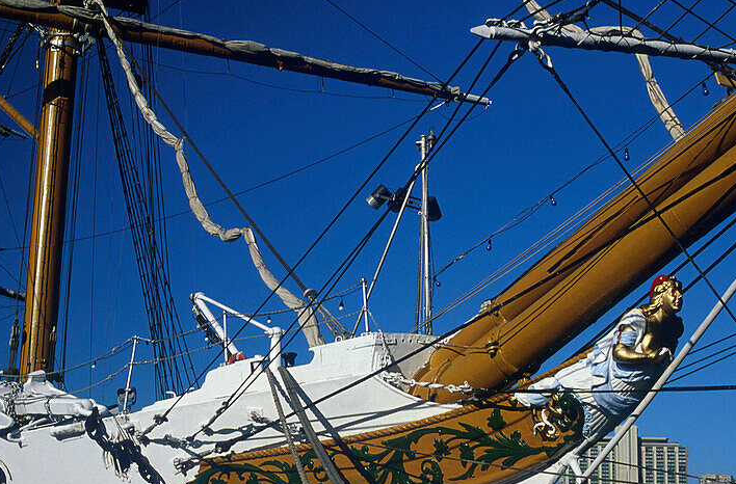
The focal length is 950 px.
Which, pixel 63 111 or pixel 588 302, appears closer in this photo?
pixel 588 302

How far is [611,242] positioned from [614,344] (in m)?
1.06

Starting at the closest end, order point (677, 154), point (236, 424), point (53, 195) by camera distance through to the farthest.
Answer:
point (677, 154)
point (236, 424)
point (53, 195)

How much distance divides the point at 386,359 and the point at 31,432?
4.96 m

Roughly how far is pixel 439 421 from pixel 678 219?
2.94 m

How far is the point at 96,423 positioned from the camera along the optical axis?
35.4 feet

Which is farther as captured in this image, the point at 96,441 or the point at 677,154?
the point at 96,441

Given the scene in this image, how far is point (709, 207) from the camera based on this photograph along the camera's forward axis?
332 inches

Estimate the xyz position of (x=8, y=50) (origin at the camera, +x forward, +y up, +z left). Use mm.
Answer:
(19974, 3926, 7346)

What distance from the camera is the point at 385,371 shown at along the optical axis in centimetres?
938

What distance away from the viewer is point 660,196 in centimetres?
869

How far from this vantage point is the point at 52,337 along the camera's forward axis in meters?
15.9

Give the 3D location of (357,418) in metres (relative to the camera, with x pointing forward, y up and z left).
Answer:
(9.52, -1.76, 0.11)

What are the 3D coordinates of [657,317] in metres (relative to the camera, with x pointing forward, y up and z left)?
(8.12, -0.65, -2.50)

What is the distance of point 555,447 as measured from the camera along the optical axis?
29.1 ft

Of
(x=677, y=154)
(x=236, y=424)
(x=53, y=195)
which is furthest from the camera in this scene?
(x=53, y=195)

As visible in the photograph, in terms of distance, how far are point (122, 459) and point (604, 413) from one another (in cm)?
549

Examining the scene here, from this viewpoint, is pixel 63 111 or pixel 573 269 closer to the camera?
pixel 573 269

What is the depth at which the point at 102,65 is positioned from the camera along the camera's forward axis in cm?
1867

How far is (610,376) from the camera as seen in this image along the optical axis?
335 inches

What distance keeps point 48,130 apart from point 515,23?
12.2 m

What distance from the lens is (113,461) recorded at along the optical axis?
10988 millimetres

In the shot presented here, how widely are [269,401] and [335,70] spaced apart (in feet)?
29.2
